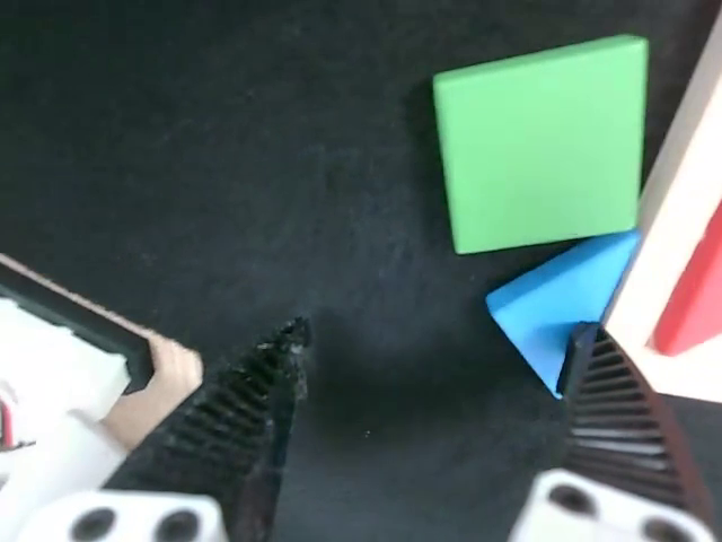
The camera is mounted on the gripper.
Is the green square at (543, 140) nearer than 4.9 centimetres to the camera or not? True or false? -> False.
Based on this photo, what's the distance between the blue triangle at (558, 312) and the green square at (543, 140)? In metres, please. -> Somewhere around 0.042 metres.
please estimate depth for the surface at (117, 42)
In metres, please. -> Looks like 0.103 metres.
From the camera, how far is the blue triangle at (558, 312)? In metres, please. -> I'd estimate 0.117 metres.
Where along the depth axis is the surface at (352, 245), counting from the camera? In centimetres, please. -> I'd estimate 12.1 centimetres.
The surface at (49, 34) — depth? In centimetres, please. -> Depth: 10.3 centimetres.
